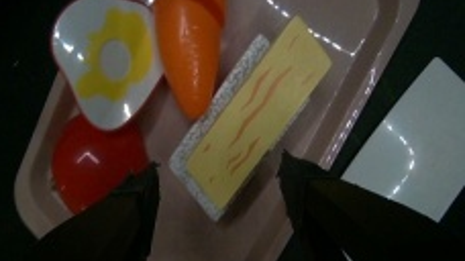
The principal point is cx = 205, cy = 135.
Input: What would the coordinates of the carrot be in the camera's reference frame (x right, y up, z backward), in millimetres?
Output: (-6, 43, -147)
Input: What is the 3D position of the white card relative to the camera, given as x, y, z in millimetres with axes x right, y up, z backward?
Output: (122, 1, -178)
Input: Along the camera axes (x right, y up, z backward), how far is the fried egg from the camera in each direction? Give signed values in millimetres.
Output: (-47, 33, -160)
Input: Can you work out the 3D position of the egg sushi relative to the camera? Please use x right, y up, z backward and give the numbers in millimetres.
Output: (21, 6, -148)
